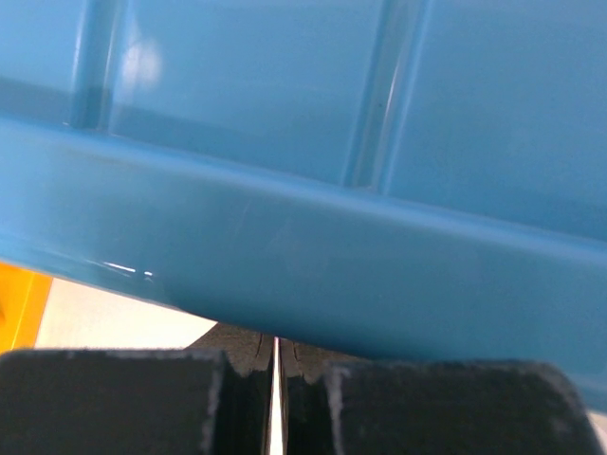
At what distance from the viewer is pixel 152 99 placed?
95mm

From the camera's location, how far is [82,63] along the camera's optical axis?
0.09m

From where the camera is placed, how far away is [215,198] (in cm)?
7.5

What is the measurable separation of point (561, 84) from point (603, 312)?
0.160ft

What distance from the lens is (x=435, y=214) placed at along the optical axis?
0.263 ft

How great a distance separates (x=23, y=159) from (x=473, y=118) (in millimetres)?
95

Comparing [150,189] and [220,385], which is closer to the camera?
[220,385]

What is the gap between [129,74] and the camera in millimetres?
95

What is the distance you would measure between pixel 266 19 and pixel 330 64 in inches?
0.68

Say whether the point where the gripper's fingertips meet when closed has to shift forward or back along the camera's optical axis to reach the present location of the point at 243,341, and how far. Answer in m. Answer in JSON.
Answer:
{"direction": "back", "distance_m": 0.069}

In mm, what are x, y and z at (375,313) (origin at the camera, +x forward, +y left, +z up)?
(79, -14, -16)

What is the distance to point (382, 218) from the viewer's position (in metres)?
0.08

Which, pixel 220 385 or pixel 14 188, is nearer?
pixel 220 385

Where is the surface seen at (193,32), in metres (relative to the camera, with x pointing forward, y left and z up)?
(0.092, 0.025, 0.045)

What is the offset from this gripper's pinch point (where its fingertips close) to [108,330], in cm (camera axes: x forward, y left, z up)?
(7.2, 9.9, -4.0)

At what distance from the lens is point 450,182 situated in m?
0.10

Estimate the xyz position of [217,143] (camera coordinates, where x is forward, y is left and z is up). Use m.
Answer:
(0.096, 0.020, 0.020)

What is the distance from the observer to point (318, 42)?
3.58 inches

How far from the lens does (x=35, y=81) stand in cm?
9.4

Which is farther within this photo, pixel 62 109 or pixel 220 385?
pixel 62 109

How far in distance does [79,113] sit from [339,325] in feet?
0.26

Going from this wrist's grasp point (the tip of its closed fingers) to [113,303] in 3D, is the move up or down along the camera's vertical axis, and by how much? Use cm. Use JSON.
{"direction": "down", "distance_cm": 2.5}

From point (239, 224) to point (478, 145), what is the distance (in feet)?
0.18

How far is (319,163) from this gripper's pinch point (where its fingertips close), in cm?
6.4

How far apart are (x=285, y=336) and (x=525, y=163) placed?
6.5 centimetres
